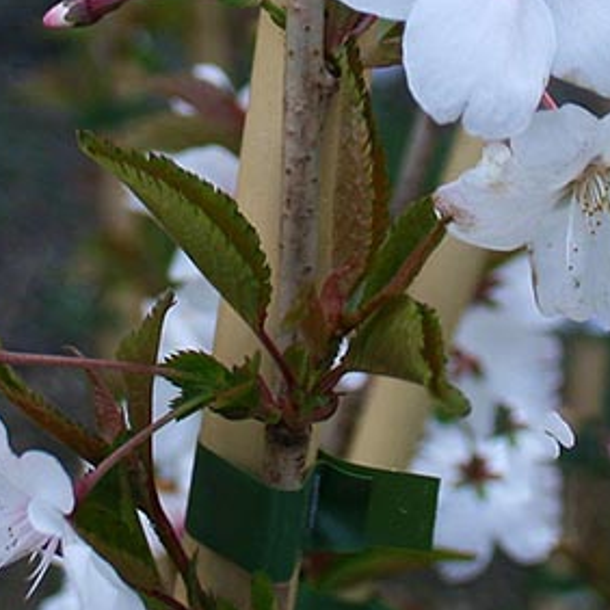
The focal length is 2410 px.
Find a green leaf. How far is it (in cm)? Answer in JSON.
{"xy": [357, 176], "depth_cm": 27.2}
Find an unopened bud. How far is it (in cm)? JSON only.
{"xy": [85, 9], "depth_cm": 26.8}
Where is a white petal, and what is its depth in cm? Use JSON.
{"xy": [479, 50], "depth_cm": 23.8}
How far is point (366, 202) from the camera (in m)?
0.273
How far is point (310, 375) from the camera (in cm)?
27.3
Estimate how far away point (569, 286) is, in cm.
26.4
